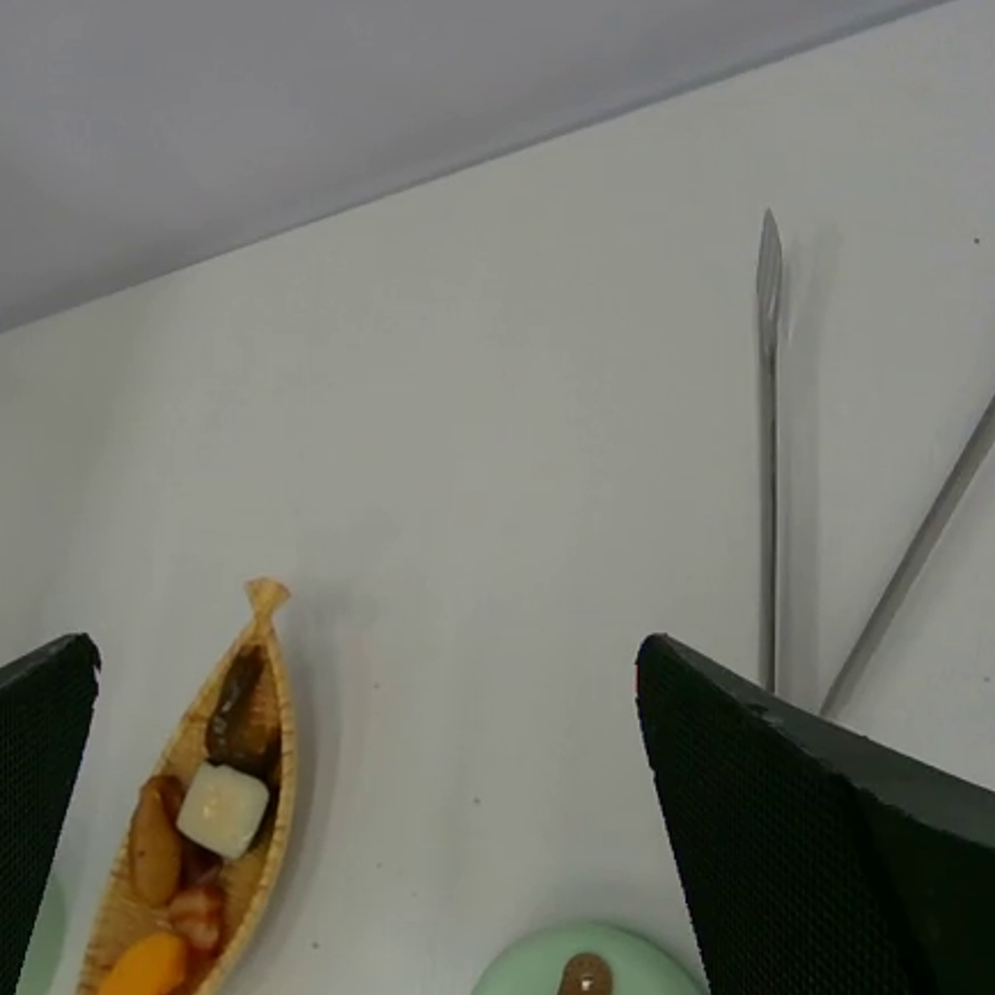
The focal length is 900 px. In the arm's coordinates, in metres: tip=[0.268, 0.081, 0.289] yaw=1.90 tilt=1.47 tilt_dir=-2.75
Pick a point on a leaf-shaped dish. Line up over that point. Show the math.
Leaf-shaped dish: at (248, 879)
Going straight down, the gripper lands at: (735, 914)
Gap right in the picture ≈ -0.235 m
Gap up in the picture ≈ 0.037 m
Picture right, in the arm's axes = (cos(yaw), sin(yaw)) = (cos(1.90), sin(1.90)) = (-0.323, 0.946)
Picture up, in the arm's axes = (-sin(yaw), cos(yaw)) = (-0.946, -0.323)
Move = gap right * picture right + gap up * picture up = -0.235 * (-0.323, 0.946) + 0.037 * (-0.946, -0.323) = (0.041, -0.234) m
Goal = tip + move = (0.268, 0.081) + (0.041, -0.234) = (0.309, -0.153) m
Distance to move = sqrt(0.041^2 + (-0.234)^2) = 0.238 m
Already lined up (within 0.02 m)? 0.238 >= 0.02, so no
